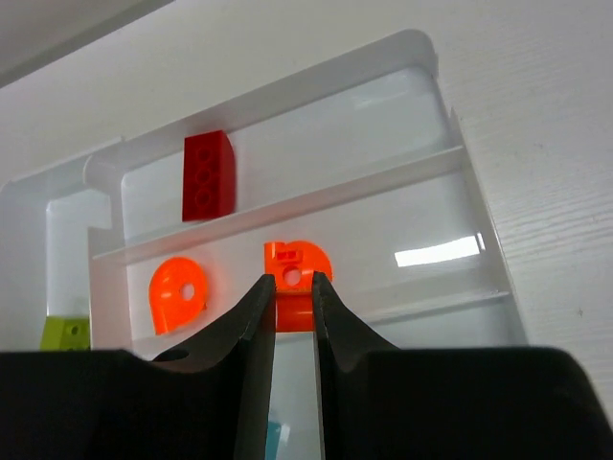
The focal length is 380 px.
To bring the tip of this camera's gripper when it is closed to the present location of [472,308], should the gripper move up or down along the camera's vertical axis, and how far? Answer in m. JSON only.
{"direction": "down", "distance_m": 0.024}

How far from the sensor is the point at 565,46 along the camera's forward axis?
22.5cm

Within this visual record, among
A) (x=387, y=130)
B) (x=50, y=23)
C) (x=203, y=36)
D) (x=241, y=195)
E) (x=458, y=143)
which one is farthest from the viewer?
(x=50, y=23)

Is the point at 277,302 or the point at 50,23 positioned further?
the point at 50,23

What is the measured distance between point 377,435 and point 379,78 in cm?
26.2

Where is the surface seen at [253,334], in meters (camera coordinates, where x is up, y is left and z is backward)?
(-0.023, 0.012, -0.086)

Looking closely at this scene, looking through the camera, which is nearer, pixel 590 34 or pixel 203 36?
pixel 590 34

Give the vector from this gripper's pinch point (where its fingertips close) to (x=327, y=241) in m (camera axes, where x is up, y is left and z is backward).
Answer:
(0.013, -0.018, -0.101)

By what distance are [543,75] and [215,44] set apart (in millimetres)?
246

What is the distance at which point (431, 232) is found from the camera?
23.0 cm

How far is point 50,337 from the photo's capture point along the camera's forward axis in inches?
10.85

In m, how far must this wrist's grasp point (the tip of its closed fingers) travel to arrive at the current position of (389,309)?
0.101

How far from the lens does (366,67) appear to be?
24.7cm

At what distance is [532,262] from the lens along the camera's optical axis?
0.211m

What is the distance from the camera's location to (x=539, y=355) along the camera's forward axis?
0.034 m

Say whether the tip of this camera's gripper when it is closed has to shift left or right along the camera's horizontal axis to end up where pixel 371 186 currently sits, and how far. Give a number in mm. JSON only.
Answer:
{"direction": "right", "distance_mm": 44}

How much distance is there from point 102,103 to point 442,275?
33.2cm

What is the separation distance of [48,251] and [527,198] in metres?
0.380

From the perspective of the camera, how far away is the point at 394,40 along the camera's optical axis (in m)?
0.227

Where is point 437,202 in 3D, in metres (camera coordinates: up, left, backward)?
(0.018, -0.079, -0.232)

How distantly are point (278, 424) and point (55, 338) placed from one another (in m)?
0.175

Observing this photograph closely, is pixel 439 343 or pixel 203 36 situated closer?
pixel 439 343

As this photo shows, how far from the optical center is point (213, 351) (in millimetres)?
76

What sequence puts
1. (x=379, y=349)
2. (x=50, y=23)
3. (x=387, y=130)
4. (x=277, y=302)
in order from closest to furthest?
(x=379, y=349) → (x=277, y=302) → (x=387, y=130) → (x=50, y=23)

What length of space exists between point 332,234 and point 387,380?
218mm

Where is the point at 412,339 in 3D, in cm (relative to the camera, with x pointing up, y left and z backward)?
(-6.3, -6.1, -22.3)

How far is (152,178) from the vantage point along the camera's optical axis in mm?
308
